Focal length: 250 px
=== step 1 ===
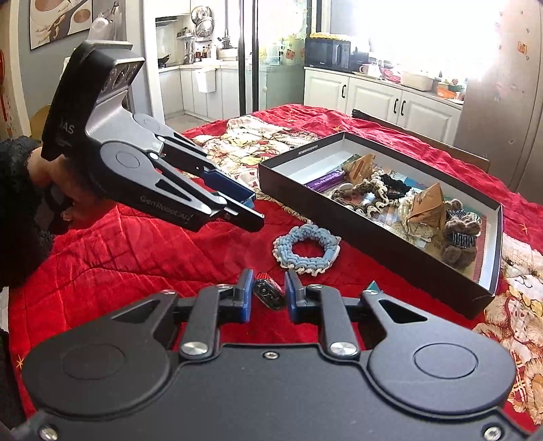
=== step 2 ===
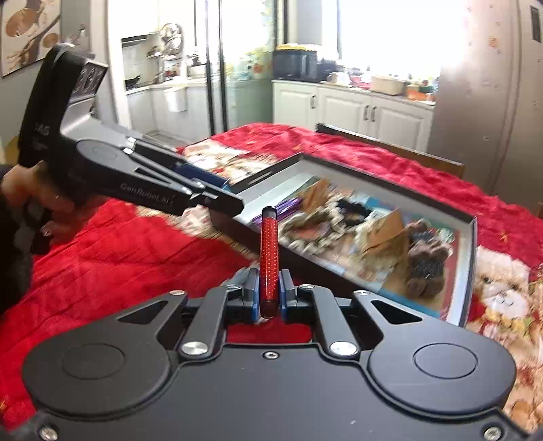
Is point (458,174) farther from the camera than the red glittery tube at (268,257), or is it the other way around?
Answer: point (458,174)
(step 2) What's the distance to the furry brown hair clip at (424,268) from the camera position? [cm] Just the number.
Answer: 21.4
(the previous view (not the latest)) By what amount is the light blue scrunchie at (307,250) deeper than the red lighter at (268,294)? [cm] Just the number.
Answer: 12.4
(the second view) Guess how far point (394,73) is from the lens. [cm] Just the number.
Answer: 159.0
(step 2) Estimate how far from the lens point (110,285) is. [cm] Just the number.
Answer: 24.1
